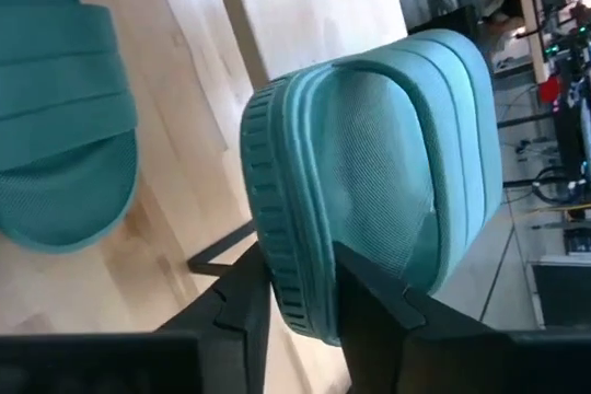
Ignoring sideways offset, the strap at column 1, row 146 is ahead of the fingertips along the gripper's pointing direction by 3.1in.
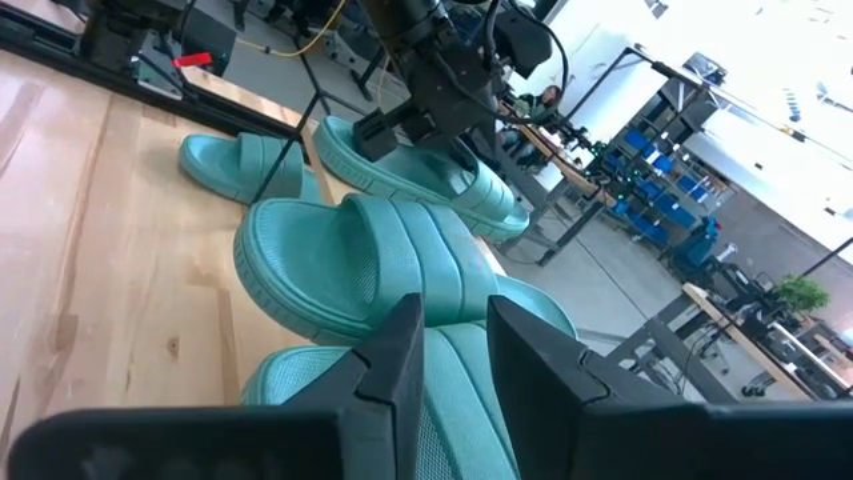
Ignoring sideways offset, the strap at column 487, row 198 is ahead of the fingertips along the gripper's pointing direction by 12.6in.
